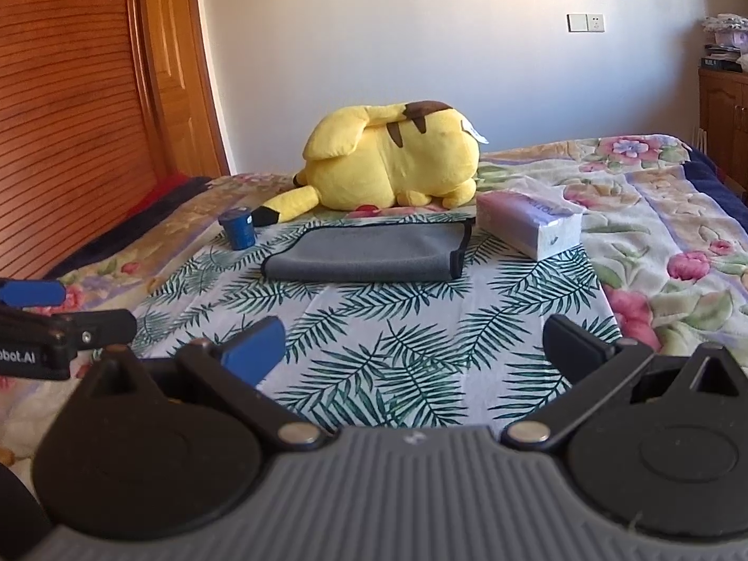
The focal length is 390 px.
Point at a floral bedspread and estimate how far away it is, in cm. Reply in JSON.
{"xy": [682, 277], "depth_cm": 44.2}
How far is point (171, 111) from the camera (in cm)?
153.4
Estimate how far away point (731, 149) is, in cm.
120.9
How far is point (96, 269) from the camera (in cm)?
57.9
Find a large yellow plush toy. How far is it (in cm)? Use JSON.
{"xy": [407, 155], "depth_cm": 78.1}
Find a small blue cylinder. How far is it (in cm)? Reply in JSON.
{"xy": [236, 222], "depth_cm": 64.0}
